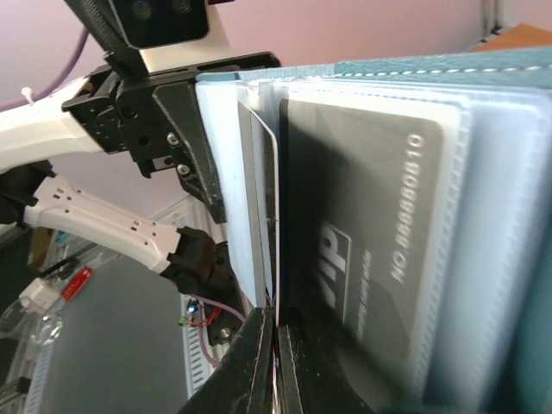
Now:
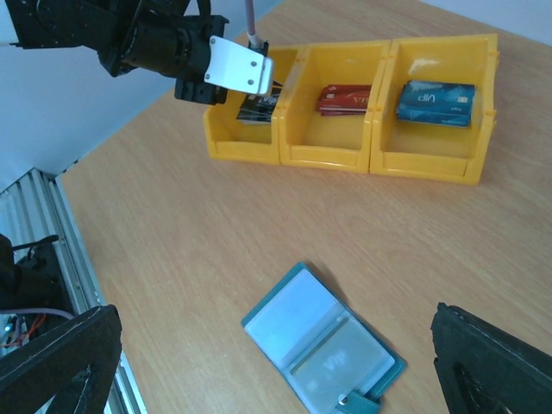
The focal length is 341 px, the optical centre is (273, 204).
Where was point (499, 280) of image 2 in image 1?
out of view
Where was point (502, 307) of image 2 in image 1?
out of view
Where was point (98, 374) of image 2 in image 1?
on the gripper
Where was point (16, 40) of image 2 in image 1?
moved
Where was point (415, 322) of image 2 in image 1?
out of view
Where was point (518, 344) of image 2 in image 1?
on the gripper
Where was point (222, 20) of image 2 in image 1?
moved
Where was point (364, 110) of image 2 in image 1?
out of view
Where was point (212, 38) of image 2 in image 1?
moved
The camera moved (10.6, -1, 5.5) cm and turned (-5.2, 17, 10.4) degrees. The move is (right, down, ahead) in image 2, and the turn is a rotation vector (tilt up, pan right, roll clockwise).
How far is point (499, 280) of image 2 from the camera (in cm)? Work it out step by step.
Match in image 1: out of view, so can't triangulate
Estimated depth ≈ 34.3 cm
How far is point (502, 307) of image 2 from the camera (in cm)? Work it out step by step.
Match in image 1: out of view, so can't triangulate
Estimated depth ≈ 33.2 cm
